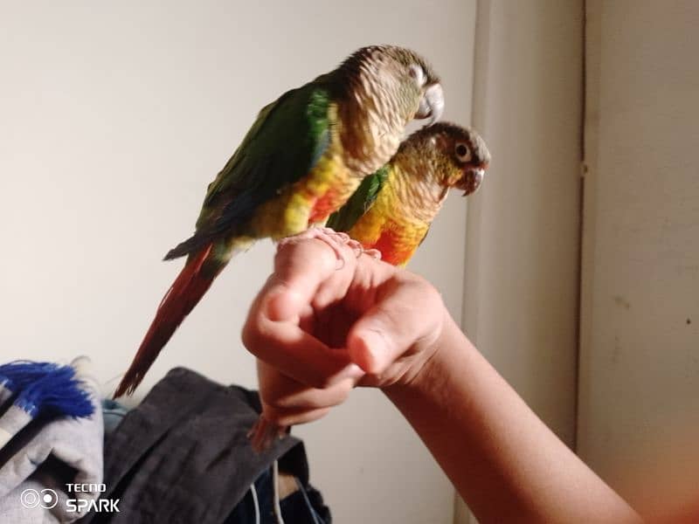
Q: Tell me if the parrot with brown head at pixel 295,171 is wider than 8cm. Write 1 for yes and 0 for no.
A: 0
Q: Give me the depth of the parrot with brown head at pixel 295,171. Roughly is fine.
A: 42cm.
